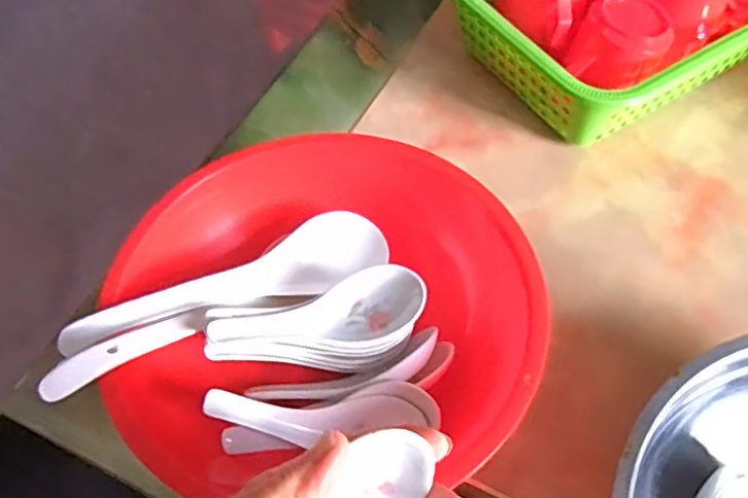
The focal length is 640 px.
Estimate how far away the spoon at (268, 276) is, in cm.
39.4
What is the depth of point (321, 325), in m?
0.361
